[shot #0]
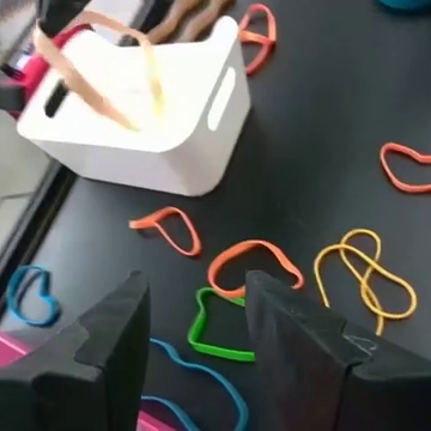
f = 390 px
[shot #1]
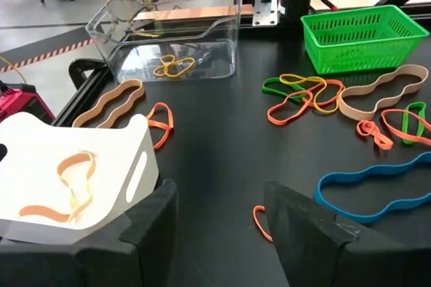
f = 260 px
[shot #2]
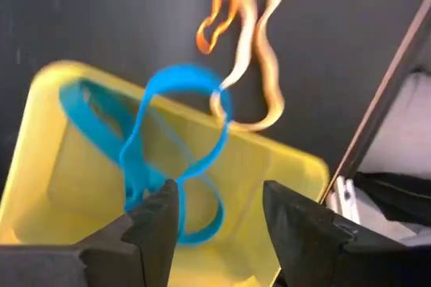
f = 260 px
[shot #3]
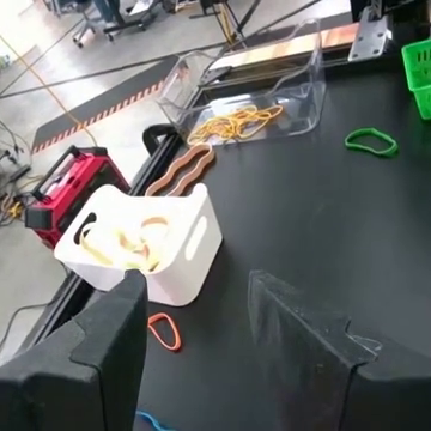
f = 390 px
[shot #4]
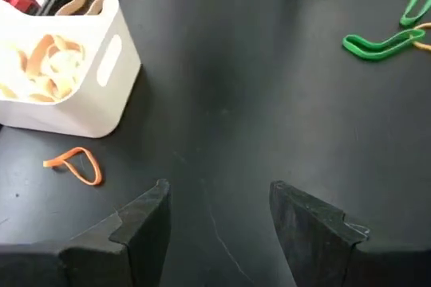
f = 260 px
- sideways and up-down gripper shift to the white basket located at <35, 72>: left 22 cm; up 3 cm
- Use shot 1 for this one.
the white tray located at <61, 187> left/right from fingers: left 19 cm
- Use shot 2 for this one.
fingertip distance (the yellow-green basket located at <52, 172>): 15 cm
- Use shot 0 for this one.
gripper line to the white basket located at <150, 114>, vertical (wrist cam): up 2 cm
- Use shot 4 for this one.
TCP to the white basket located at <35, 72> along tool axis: 25 cm
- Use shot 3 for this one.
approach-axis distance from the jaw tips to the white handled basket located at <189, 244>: 31 cm
